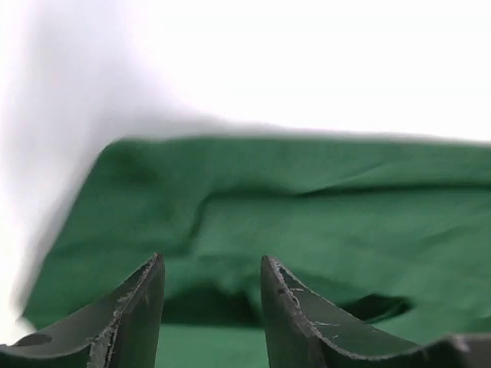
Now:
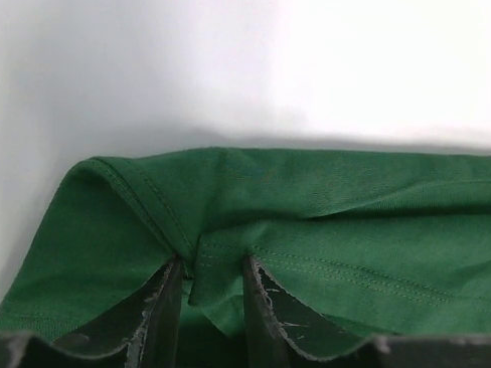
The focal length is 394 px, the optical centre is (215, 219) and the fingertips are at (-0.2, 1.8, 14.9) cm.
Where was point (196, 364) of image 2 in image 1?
[199, 317]
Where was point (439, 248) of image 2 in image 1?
[407, 219]
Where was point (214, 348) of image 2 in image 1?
[216, 306]
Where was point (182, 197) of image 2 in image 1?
[188, 176]
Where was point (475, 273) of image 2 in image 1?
[438, 241]
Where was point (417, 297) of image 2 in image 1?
[391, 261]
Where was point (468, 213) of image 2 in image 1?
[425, 189]
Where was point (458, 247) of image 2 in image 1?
[422, 218]
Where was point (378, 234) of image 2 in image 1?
[356, 208]
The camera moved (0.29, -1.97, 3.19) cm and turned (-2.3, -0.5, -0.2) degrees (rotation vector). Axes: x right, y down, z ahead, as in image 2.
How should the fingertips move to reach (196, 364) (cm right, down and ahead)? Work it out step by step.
Match in image 1: (199, 317)
Lens distortion: small
With the camera's turn undone = (199, 317) rotated by (2.3, 0.5, 0.2) degrees = (202, 300)
Disparity in y = 300 - 364 = -64 px
Pixels from centre = 300 - 219 = 81 px
Depth = (focal length * move down - pixels from centre * move ahead) / disparity = (394 * (-1.97) - 81 * 3.19) / (-64) = (-776.18 - 258.39) / (-64) = -1034.57 / (-64) = 16.2 cm
Right of the camera = (x - centre x) * depth / focal length = (196 - 215) * 16.2 / 394 = -0.8 cm
Down from the camera = (y - centre y) * depth / focal length = (364 - 219) * 16.2 / 394 = 6.0 cm
Offset = (right, down, depth) - fingertips = (-0.8, 6.0, 16.2) - (-0.2, 1.8, 14.9) = (-0.6, 4.2, 1.3) cm
If I closed now, would that point be between the fingertips? no
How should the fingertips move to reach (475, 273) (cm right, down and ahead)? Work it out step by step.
Match in image 1: (438, 241)
Lens distortion: small
With the camera's turn undone = (438, 241) rotated by (2.3, 0.5, 0.2) degrees = (442, 226)
Disparity in y = 226 - 273 = -47 px
Pixels from centre = 226 - 219 = 7 px
Depth = (focal length * move down - pixels from centre * move ahead) / disparity = (394 * (-1.97) - 7 * 3.19) / (-47) = (-776.18 - 22.33) / (-47) = -798.51 / (-47) = 17.0 cm
Right of the camera = (x - centre x) * depth / focal length = (475 - 215) * 17.0 / 394 = 11.2 cm
Down from the camera = (y - centre y) * depth / focal length = (273 - 219) * 17.0 / 394 = 2.3 cm
Offset = (right, down, depth) - fingertips = (11.2, 2.3, 17.0) - (-0.2, 1.8, 14.9) = (11.4, 0.5, 2.1) cm
If I closed now, would that point be between the fingertips? no
